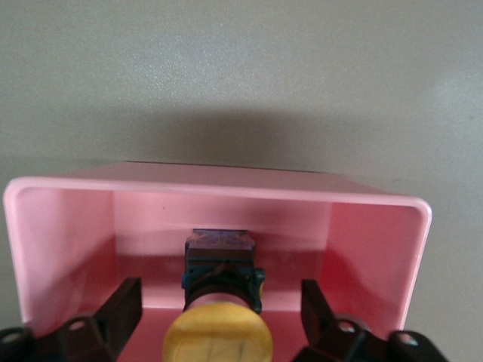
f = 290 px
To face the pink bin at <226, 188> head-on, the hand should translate zero centimetres to the right and six centimetres up.
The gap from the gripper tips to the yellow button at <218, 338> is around seven centimetres.
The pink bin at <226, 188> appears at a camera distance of ten centimetres.
